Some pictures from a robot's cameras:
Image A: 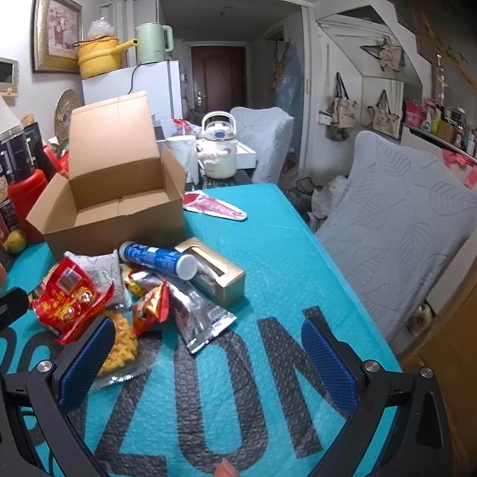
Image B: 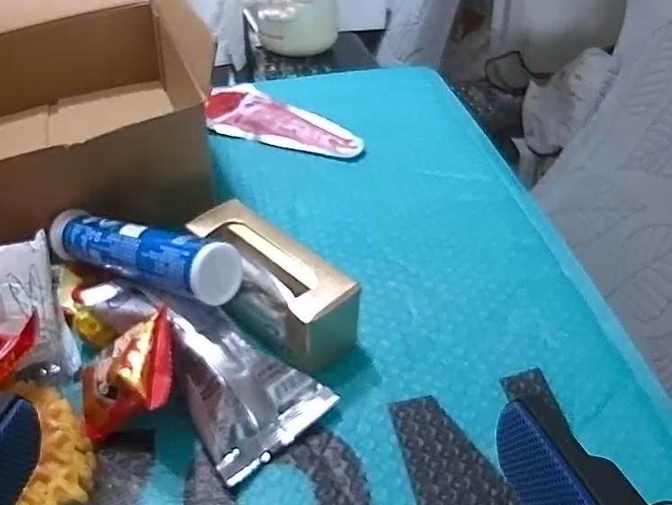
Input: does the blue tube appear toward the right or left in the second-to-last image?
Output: left
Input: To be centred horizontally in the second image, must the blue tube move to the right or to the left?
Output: right
